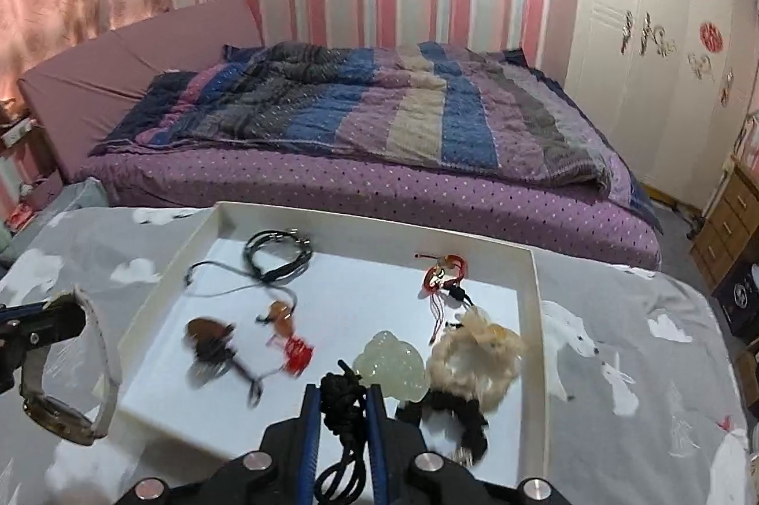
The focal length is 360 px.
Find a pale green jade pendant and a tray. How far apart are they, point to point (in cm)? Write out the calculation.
Pale green jade pendant: at (392, 370), depth ≈ 13.6 cm
Tray: at (534, 338), depth ≈ 25.8 cm
Gap in the image plane ≈ 13.7 cm
Depth gap = 25.8 − 13.6 = 12.2 cm
Distance = √(gap in the image plane² + depth gap²) = √(13.7² + 12.2²) = 18.3 cm
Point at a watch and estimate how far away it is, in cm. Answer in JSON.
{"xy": [68, 378], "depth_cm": 26.3}
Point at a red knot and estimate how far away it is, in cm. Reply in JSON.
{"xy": [447, 271], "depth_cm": 32.4}
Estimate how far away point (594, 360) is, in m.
0.26
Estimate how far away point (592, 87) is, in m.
1.44
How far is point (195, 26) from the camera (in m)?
1.58
